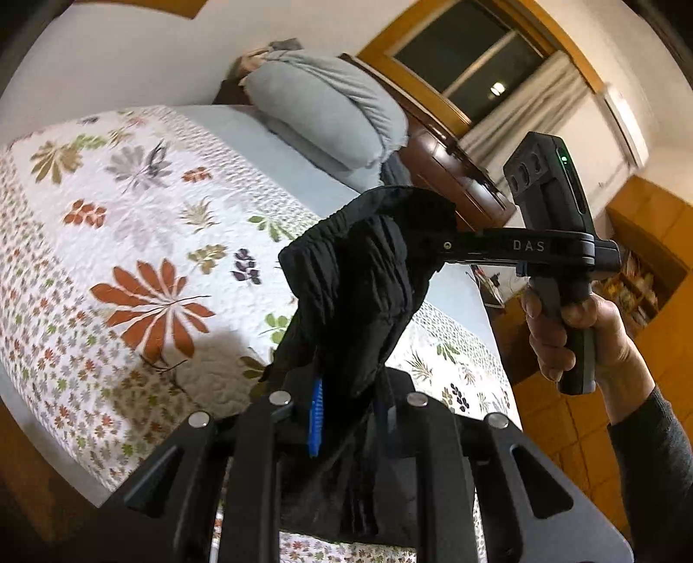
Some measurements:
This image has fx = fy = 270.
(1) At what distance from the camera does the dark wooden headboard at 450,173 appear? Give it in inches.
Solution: 69.1 inches
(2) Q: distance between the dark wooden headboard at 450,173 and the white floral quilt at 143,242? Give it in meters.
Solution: 1.951 meters
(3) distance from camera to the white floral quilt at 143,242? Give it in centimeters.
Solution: 32.5 centimeters
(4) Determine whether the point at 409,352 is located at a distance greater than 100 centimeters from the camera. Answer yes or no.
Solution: no
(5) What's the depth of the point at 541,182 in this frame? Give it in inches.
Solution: 5.9 inches
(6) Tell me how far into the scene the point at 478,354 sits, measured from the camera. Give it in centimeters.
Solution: 90.2 centimeters
